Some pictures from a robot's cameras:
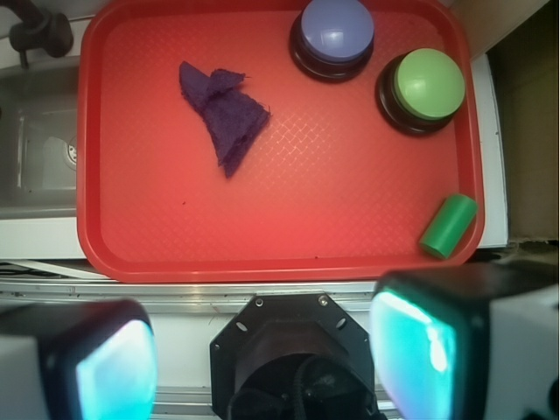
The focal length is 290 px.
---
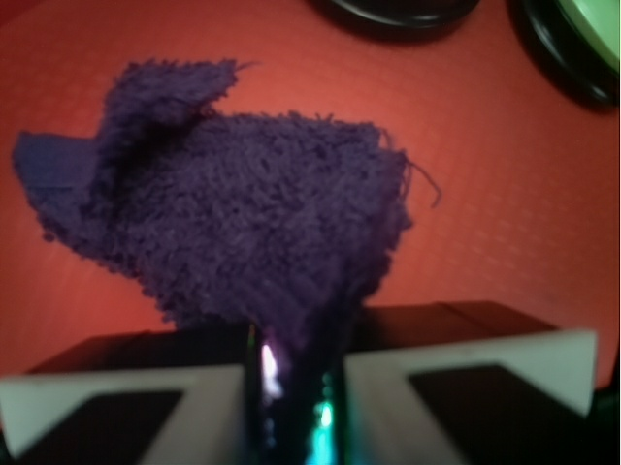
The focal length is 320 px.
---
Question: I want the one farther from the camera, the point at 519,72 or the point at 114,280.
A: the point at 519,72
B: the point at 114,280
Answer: A

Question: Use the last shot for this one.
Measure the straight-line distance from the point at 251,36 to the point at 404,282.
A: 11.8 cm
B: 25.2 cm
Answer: A

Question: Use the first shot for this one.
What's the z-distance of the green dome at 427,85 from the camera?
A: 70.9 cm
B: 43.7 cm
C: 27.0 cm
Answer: C

